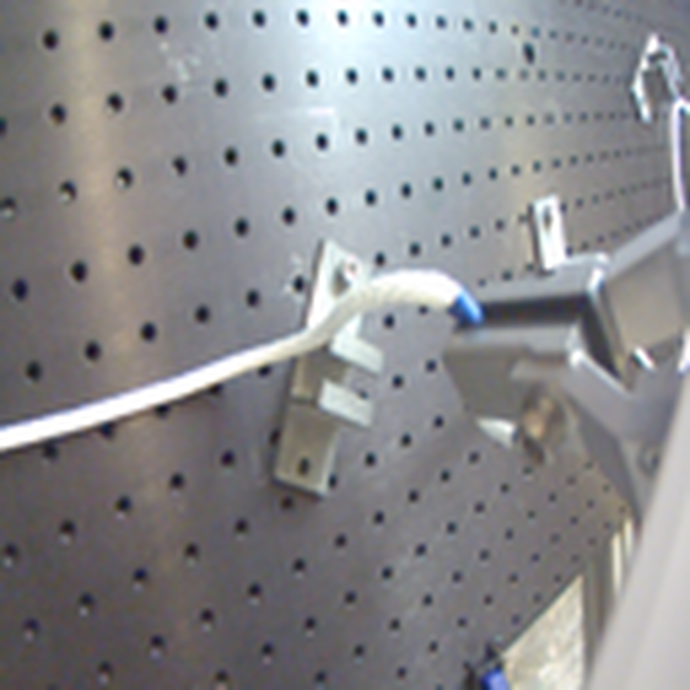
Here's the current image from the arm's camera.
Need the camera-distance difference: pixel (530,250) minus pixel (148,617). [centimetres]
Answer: 14.4 cm
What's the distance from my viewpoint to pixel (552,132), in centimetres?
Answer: 38.7 cm
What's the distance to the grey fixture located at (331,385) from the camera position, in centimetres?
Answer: 24.4 cm
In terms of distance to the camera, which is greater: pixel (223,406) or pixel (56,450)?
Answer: pixel (223,406)
